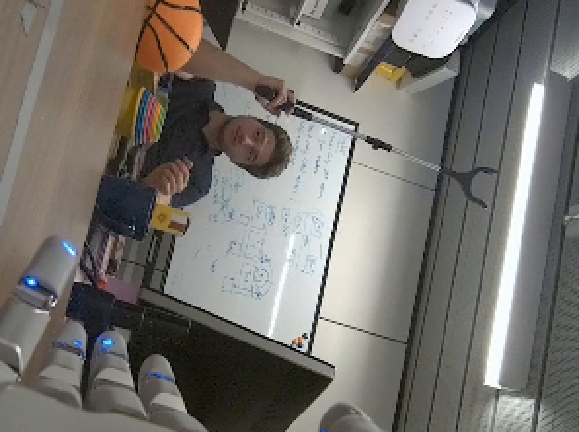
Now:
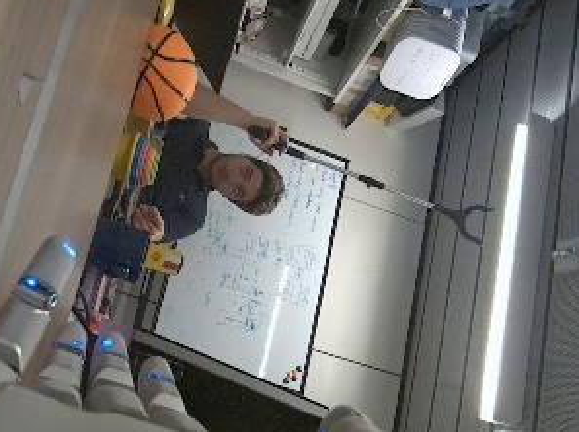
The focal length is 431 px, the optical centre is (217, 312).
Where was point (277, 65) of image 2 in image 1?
[285, 24]
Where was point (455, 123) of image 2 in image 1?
[469, 84]
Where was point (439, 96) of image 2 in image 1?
[453, 55]
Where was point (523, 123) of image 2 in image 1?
[540, 83]
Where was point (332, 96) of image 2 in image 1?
[342, 56]
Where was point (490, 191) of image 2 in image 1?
[502, 156]
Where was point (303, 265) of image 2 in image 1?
[309, 232]
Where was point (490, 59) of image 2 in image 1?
[507, 15]
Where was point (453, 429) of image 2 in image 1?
[458, 396]
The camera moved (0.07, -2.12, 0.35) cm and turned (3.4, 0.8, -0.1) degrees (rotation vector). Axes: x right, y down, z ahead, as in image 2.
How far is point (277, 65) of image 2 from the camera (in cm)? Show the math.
Same point in image 1: (285, 24)
Lens distortion: small, but non-square pixels can throw off triangulation
Depth by eye ≈ 231.8 cm
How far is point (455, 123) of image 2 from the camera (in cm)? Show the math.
Same point in image 1: (469, 84)
Lens distortion: small, but non-square pixels can throw off triangulation
Depth by eye ≈ 254.3 cm
